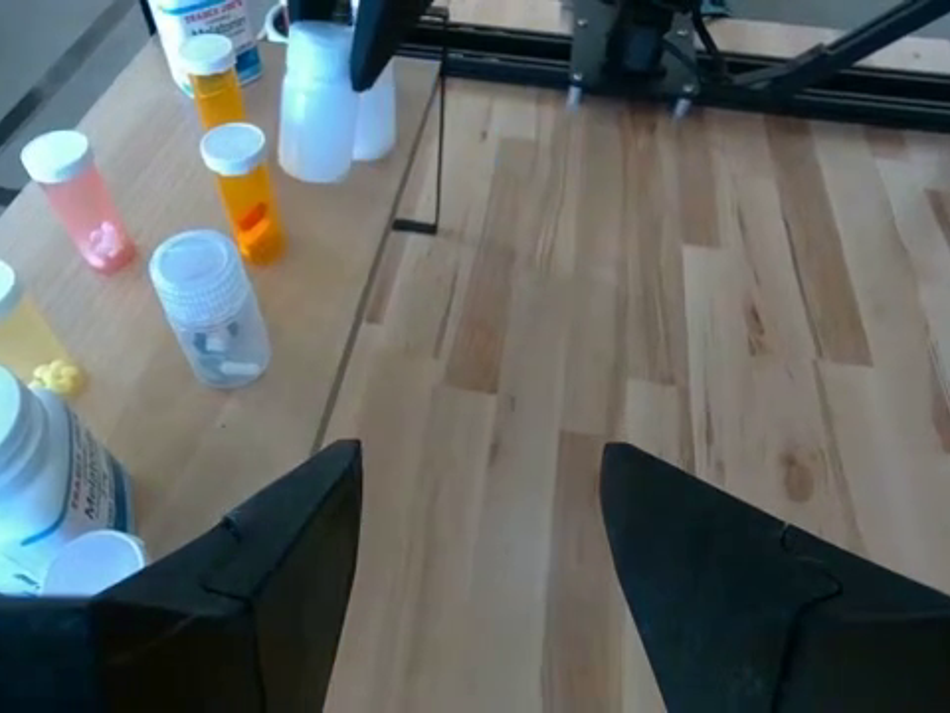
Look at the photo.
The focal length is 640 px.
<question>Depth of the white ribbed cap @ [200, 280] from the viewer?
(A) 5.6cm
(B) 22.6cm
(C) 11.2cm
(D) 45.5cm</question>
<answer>(B) 22.6cm</answer>
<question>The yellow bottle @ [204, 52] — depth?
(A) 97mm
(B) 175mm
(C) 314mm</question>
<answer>(C) 314mm</answer>
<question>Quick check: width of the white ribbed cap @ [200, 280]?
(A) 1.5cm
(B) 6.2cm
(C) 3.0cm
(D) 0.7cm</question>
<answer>(C) 3.0cm</answer>
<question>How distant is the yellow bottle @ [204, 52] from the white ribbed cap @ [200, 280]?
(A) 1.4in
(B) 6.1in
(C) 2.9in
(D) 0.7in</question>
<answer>(B) 6.1in</answer>
